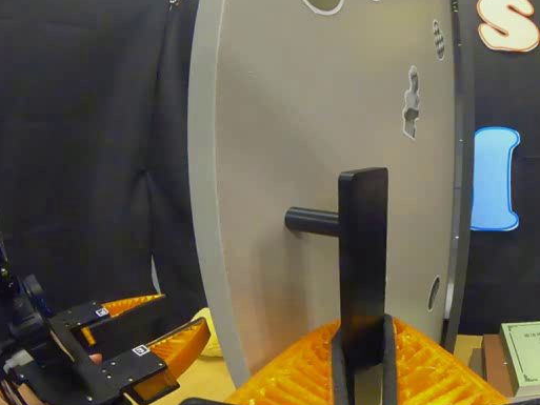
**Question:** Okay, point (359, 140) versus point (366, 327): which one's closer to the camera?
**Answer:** Of point (359, 140) and point (366, 327), the shallower in depth is point (366, 327).

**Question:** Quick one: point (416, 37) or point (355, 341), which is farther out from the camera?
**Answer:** Looking at point (355, 341) and point (416, 37), the one further back is point (416, 37).

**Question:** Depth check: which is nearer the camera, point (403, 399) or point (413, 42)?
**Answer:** When point (403, 399) and point (413, 42) are compared by distance to the camera, the closer is point (403, 399).

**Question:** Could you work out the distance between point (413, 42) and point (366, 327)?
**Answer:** The segment joining point (413, 42) and point (366, 327) has a length of 197 mm.

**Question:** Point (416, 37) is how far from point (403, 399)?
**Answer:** The estimated distance from point (416, 37) to point (403, 399) is 231 mm.

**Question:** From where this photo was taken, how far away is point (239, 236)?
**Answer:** Looking through the camera, point (239, 236) is about 97 mm away.

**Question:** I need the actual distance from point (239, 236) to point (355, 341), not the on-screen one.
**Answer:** The direct distance between point (239, 236) and point (355, 341) works out to 55 mm.

